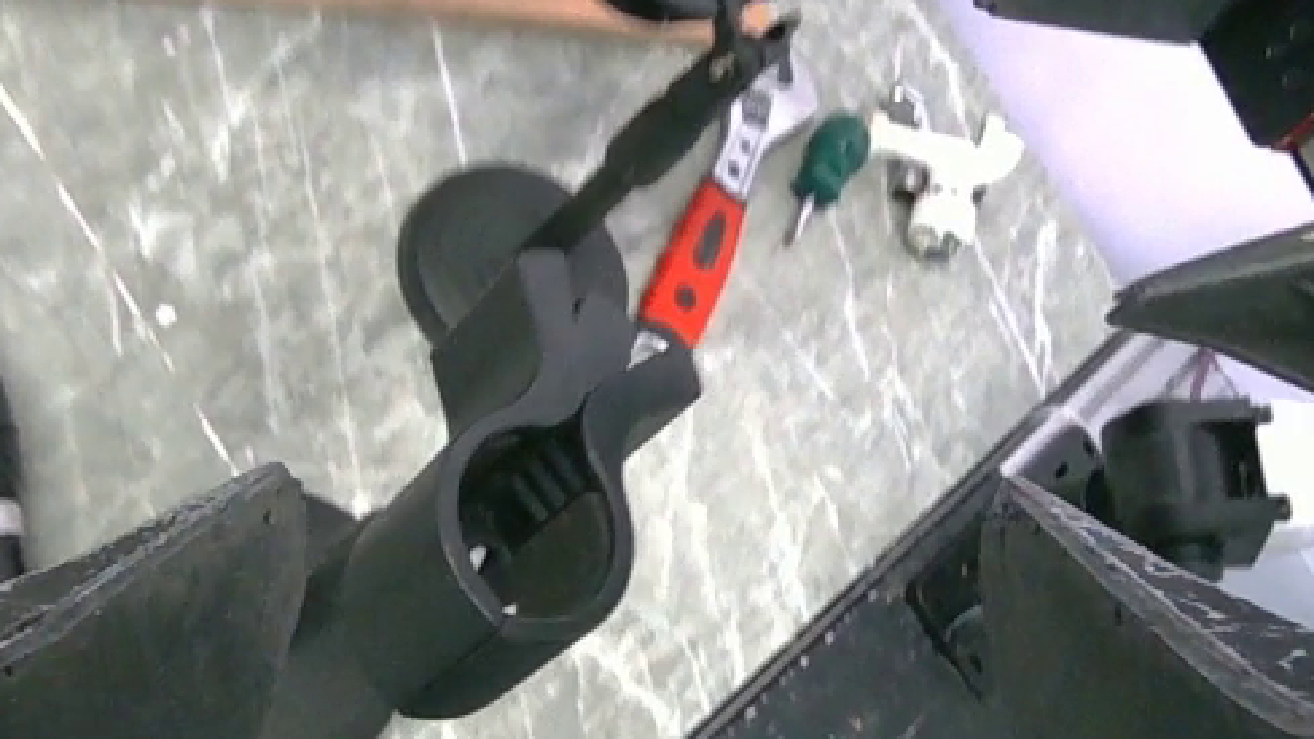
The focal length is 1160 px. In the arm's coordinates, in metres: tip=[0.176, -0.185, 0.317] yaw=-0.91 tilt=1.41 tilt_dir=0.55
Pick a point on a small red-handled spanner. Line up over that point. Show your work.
Small red-handled spanner: pixel (689, 275)
Spot straight below the gripper: (430, 614)
Gap right in the image: about 0.196 m
Gap up in the image: about 0.252 m
Image right, in the arm's axes = (cos(yaw), sin(yaw)) = (cos(-0.91), sin(-0.91)) = (0.614, -0.790)
Image up, in the arm's axes = (-sin(yaw), cos(yaw)) = (0.790, 0.614)
Move = gap right * image right + gap up * image up = 0.196 * (0.614, -0.790) + 0.252 * (0.790, 0.614) = (0.319, 0.000) m
Target = tip + move = (0.176, -0.185) + (0.319, 0.000) = (0.495, -0.185) m
Length of the move = sqrt(0.319^2 + 0.000^2) = 0.319 m
Lined up to begin with (within 0.02 m)? 0.319 >= 0.02, so no
